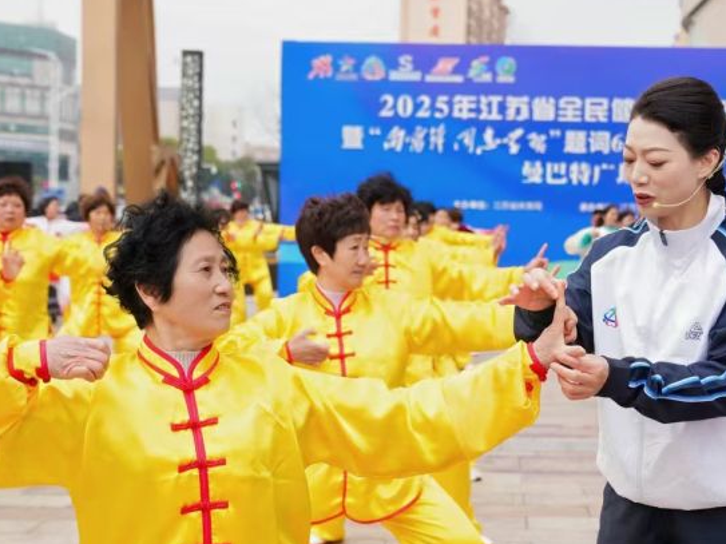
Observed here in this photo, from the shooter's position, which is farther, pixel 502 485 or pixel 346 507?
pixel 502 485

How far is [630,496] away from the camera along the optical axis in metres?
2.97

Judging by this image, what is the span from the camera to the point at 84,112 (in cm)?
1732

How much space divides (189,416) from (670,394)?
1.03 metres

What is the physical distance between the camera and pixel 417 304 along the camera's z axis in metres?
4.74

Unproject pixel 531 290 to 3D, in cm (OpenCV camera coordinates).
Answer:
(38, 4, 294)

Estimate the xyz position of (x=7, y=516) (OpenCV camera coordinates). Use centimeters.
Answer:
(-191, 132, 708)

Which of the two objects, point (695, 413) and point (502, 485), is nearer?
point (695, 413)

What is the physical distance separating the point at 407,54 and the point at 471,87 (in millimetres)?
808

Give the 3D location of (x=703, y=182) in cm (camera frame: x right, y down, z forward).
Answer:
(79, -21, 296)

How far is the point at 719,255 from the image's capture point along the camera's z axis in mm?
2889

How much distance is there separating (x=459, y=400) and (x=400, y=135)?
39.1 feet

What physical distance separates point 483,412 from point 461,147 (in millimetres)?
11977

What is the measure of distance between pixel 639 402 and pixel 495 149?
1207cm

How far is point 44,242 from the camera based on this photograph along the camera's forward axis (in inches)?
370

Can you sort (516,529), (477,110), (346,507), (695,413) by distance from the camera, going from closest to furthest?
(695,413) < (346,507) < (516,529) < (477,110)

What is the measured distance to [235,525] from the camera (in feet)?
9.06

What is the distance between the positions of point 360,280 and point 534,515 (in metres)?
2.78

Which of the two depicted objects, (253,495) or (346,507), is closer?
(253,495)

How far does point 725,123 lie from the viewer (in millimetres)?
2959

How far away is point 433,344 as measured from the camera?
472 centimetres

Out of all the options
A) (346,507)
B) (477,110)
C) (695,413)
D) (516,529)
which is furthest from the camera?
(477,110)

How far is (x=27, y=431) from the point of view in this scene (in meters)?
2.84
